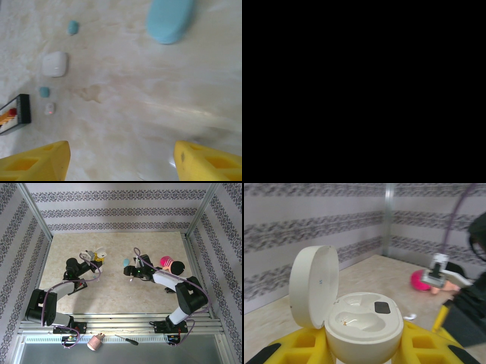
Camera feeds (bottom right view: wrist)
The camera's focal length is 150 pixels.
Judging by depth only, is the white charging case seen at <364, 324> nearer to the viewer than the surface at <411, 202>? (yes/no) Answer: yes
Judging by depth only, is the surface at <286, 196> nearer to the viewer than the surface at <358, 226>? (yes/no) Answer: yes
Judging by depth only, is the surface at <383, 280> nearer to the viewer than the surface at <349, 300>? (yes/no) Answer: no
i need the depth for the surface at <315, 354>
(Unit: inches) Round it. Leave out the unit. Answer: 2
